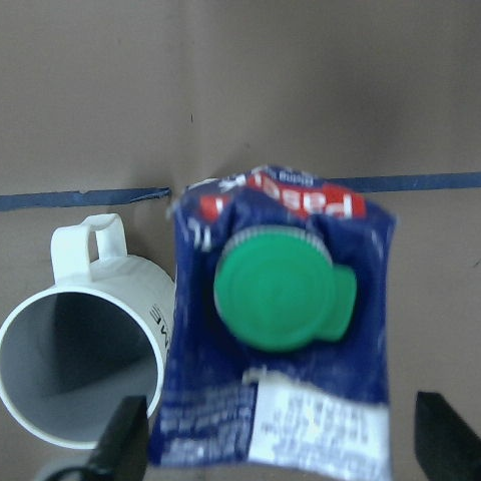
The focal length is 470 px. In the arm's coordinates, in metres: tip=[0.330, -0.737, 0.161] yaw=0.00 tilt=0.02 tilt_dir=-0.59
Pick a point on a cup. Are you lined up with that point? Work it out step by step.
Cup: at (83, 345)
Spot straight below the gripper: (279, 409)
Offset right in the picture ≈ -0.115 m
Offset up in the picture ≈ -0.022 m, ignoring height (the point only appears above the landing spot because of the viewpoint)
Picture right, in the arm's axes = (cos(yaw), sin(yaw)) = (cos(0.00), sin(0.00)) = (1.000, 0.000)
Picture up, in the arm's axes = (-sin(yaw), cos(yaw)) = (0.000, 1.000)
Move = offset right * picture right + offset up * picture up = -0.115 * (1.000, 0.000) + (-0.022) * (0.000, 1.000) = (-0.115, -0.022) m
New position = tip + move = (0.330, -0.737) + (-0.115, -0.022) = (0.215, -0.759) m
Length of the move = sqrt((-0.115)^2 + (-0.022)^2) = 0.117 m
Lined up (within 0.02 m)? 0.117 >= 0.02, so no
